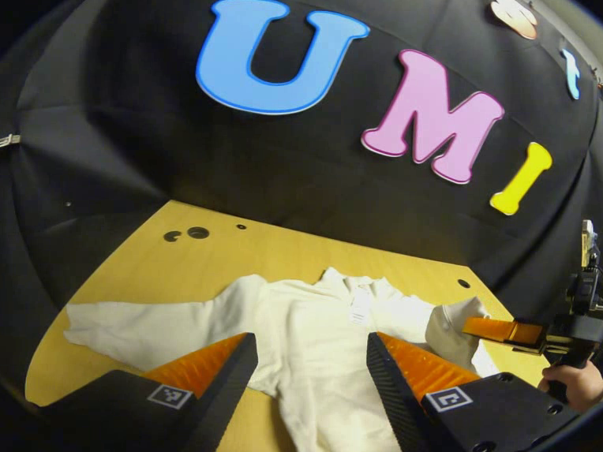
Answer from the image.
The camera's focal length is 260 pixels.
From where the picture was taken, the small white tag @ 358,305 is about 50.5cm away.
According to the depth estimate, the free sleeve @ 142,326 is 30.8cm from the camera.
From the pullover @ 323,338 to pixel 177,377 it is 34.4cm.
